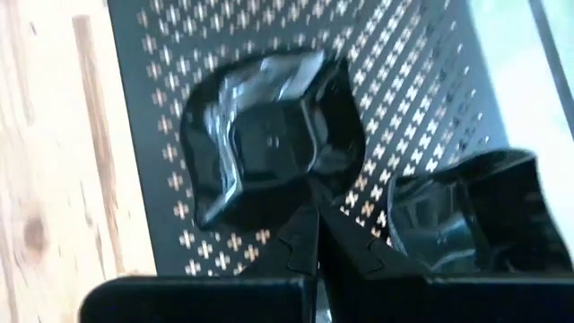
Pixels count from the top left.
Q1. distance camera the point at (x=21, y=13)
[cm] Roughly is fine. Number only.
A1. 30

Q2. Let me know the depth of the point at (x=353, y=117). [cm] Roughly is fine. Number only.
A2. 15

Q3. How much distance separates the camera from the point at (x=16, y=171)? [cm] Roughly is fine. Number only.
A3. 28

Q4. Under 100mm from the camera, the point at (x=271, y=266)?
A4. Yep

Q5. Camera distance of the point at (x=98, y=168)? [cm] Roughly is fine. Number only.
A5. 30

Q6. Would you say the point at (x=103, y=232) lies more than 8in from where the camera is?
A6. Yep

